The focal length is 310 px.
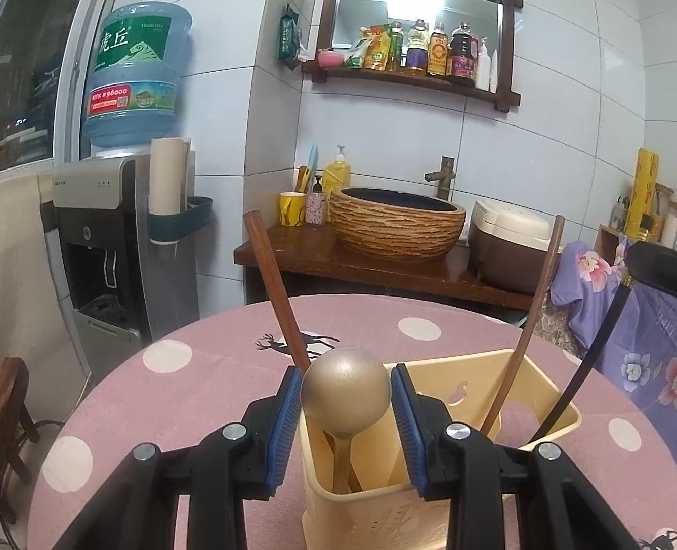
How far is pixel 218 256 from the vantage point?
0.85 m

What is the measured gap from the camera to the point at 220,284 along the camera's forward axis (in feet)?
2.92

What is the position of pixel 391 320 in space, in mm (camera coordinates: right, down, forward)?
(89, 75, 509)

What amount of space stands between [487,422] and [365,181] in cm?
102.8

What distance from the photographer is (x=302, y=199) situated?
3.311 ft

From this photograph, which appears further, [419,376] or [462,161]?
[462,161]

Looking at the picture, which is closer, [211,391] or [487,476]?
[487,476]

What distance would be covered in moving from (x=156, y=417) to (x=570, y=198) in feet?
4.60

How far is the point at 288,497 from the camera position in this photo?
0.21 metres

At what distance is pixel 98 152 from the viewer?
56.2cm

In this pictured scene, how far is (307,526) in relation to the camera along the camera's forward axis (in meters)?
0.17

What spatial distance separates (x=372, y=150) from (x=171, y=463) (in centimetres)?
112.3

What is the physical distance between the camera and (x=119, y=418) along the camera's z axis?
0.806 feet

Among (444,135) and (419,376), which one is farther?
(444,135)

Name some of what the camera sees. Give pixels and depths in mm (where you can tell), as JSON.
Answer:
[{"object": "ladle", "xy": [346, 393], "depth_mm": 105}, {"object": "holder", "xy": [437, 506]}]

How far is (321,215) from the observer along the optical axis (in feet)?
3.37

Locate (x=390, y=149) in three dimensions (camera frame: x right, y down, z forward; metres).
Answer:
(0.185, -0.455, 1.042)

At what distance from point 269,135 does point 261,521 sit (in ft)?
3.02
